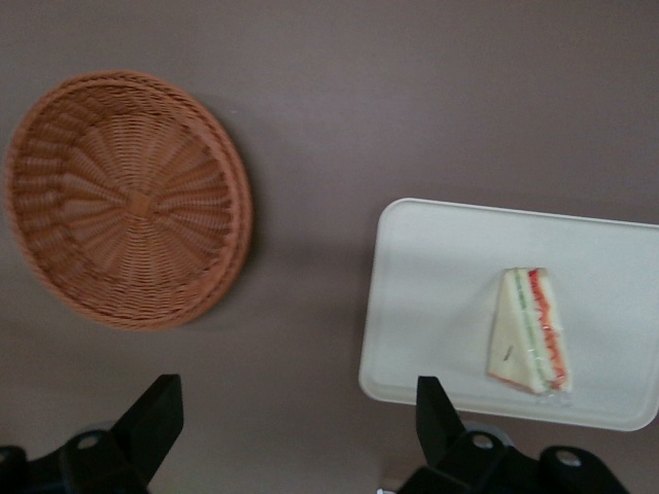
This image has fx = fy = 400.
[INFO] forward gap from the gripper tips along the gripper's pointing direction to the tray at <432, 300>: 33.0 cm
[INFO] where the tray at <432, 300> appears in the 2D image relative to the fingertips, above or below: above
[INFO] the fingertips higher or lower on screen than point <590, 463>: higher
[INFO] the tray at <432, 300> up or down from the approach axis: down
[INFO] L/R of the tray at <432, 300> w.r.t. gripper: right
